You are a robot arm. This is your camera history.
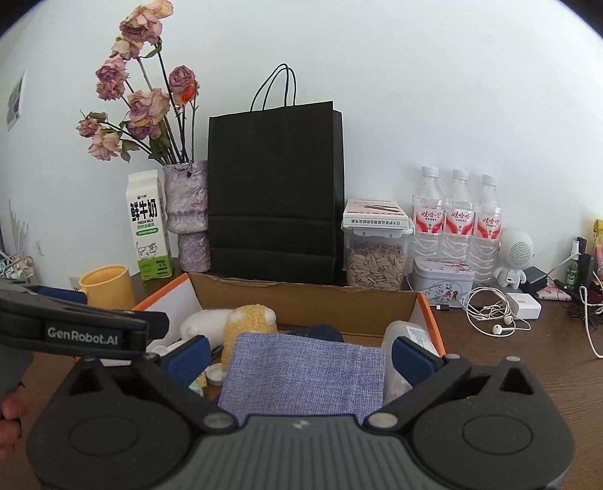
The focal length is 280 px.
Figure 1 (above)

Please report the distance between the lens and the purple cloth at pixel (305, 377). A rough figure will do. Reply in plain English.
The purple cloth at pixel (305, 377) lies at roughly 21 centimetres from the camera.

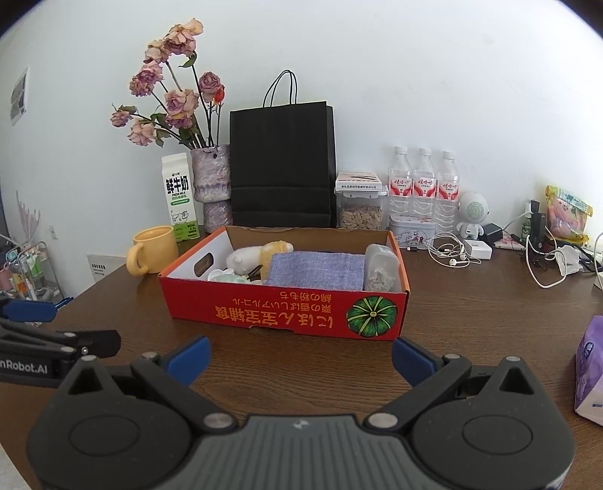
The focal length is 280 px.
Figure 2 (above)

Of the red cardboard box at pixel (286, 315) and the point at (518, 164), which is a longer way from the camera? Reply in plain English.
Measured from the camera, the farther of the red cardboard box at pixel (286, 315) and the point at (518, 164) is the point at (518, 164).

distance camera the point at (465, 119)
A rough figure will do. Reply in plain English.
The point at (465, 119) appears at a camera distance of 55 centimetres.

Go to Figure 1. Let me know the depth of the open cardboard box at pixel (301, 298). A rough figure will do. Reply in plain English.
The open cardboard box at pixel (301, 298) is at a depth of 36 centimetres.

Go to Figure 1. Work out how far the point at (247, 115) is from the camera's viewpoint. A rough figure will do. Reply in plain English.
The scene depth at the point at (247, 115) is 45 centimetres.

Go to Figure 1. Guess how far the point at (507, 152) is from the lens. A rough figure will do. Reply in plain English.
The scene depth at the point at (507, 152) is 41 centimetres.

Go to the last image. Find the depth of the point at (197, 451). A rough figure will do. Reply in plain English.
The z-distance from the camera to the point at (197, 451) is 4 centimetres.

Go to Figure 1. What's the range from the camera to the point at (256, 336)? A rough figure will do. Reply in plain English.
The z-distance from the camera to the point at (256, 336) is 26 centimetres.

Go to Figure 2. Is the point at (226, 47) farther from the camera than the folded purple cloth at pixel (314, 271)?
Yep

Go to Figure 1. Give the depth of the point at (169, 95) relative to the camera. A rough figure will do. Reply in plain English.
The z-distance from the camera to the point at (169, 95) is 40 centimetres.

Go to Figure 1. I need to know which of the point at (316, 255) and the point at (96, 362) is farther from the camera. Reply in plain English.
Given the point at (316, 255) and the point at (96, 362), the farther one from the lens is the point at (316, 255).

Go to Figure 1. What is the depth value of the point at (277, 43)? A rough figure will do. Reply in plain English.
The point at (277, 43) has a depth from the camera of 46 centimetres.

